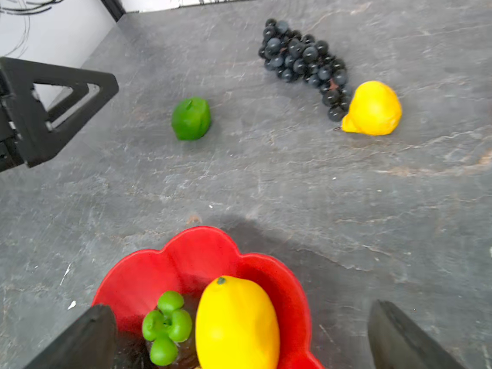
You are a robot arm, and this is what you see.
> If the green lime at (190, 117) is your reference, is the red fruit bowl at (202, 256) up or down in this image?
Down
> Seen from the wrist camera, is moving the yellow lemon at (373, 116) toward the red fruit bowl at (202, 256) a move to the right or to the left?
Left
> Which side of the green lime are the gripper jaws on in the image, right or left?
Right
